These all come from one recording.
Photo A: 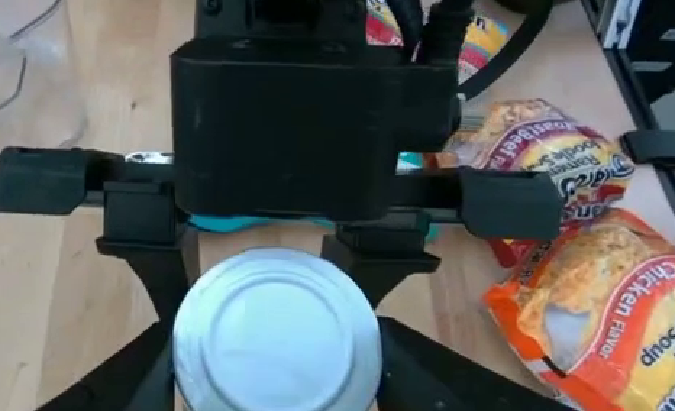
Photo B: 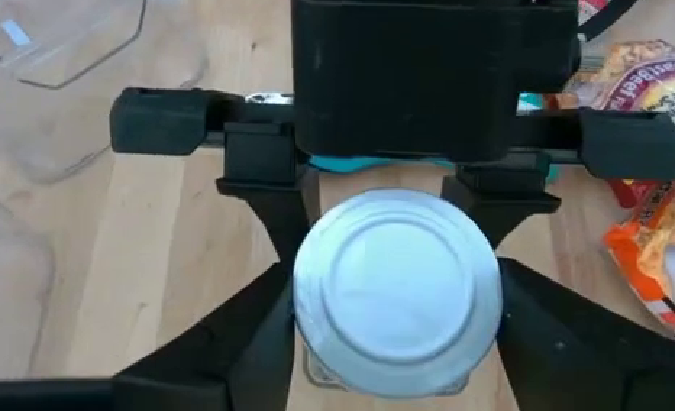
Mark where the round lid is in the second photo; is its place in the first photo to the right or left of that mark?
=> left
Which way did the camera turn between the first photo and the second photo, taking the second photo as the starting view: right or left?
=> right
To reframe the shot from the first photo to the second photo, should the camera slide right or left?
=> left
